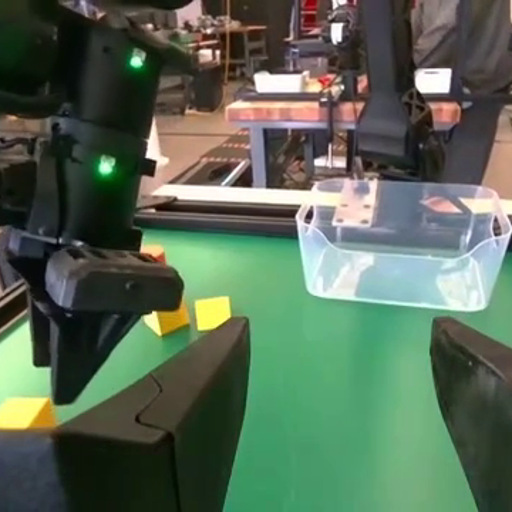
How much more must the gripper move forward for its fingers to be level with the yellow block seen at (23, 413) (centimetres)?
14.1 cm

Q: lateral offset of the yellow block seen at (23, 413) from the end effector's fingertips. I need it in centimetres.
left: 18.7 cm

